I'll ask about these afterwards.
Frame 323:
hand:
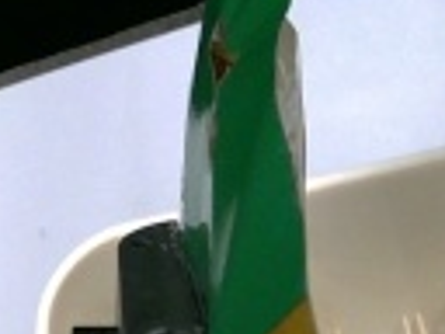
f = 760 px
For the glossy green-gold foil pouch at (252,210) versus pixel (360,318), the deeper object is pixel (360,318).
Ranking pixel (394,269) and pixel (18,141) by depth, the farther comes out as pixel (18,141).
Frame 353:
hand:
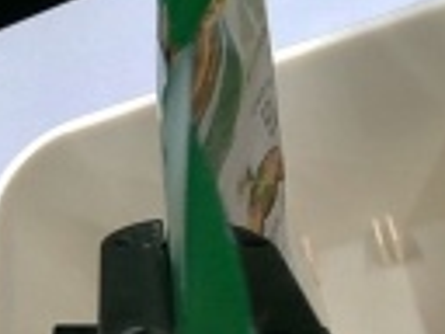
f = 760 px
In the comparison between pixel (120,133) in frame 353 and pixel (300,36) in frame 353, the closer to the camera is pixel (120,133) in frame 353.
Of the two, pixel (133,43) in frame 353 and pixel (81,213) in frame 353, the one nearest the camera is pixel (81,213) in frame 353.
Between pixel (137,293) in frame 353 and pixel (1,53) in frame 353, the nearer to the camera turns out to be pixel (137,293) in frame 353.
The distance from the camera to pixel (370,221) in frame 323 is 8.0 in.
